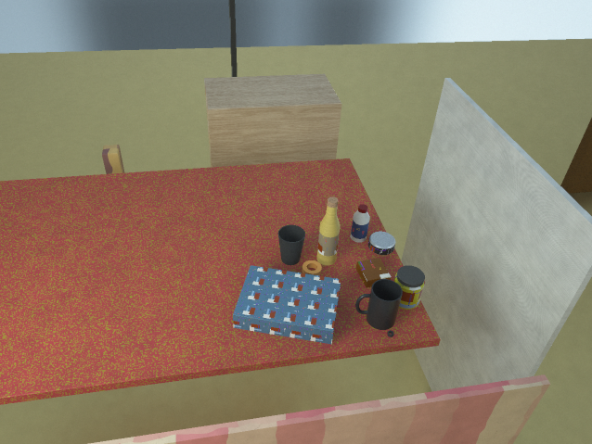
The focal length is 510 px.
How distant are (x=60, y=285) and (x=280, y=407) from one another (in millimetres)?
1144

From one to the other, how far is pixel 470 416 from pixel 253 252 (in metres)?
0.833

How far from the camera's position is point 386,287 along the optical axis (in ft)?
4.535

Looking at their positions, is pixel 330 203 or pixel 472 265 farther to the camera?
pixel 472 265

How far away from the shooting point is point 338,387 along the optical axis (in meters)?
2.279

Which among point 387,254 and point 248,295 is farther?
point 387,254

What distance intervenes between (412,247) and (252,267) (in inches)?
44.29

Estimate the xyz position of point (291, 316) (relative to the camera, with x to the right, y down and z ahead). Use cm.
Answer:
(-1.1, 24.9, 132.8)

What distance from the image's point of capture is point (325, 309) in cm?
135.3

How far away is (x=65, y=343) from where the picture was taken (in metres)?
1.297

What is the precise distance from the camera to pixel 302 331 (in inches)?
51.88

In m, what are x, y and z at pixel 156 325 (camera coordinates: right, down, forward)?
(-0.374, 0.279, 1.353)

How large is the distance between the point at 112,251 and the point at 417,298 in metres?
0.929

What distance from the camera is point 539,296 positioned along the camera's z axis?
1.473 metres

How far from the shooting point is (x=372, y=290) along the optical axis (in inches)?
52.41

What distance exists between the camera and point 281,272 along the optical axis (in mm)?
1455

